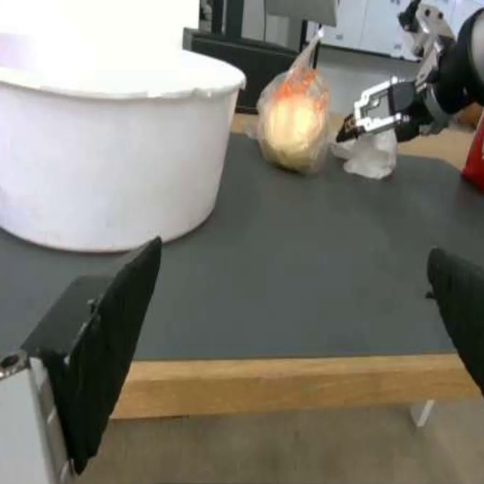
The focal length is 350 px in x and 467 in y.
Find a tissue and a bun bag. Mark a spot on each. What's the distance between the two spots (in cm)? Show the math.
Tissue: at (371, 153), depth ≈ 43.6 cm
Bun bag: at (295, 121), depth ≈ 38.9 cm
Difference in the image plane ≈ 10.0 cm
Depth difference = 43.6 − 38.9 = 4.7 cm
Distance = √(difference in the image plane² + depth difference²) = √(10.0² + 4.7²) = 11.0 cm
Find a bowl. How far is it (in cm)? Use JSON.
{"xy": [87, 144], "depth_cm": 18.7}
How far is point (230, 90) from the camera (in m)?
0.239
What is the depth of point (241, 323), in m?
0.202
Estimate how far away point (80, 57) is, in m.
0.346
